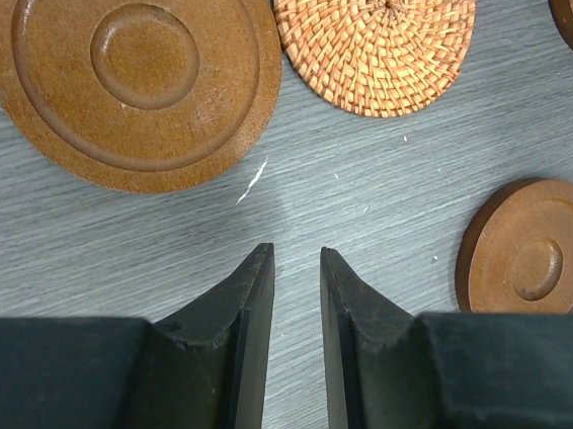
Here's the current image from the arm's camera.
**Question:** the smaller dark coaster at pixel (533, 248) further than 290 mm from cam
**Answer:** nope

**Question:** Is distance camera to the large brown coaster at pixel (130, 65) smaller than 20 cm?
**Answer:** yep

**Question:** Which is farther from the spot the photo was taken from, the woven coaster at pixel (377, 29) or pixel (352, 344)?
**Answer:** woven coaster at pixel (377, 29)

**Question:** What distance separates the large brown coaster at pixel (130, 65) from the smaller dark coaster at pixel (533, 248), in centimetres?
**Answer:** 23.9

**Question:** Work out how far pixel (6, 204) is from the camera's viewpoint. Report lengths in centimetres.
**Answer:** 16.1

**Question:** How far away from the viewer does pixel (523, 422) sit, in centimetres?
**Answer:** 2.9

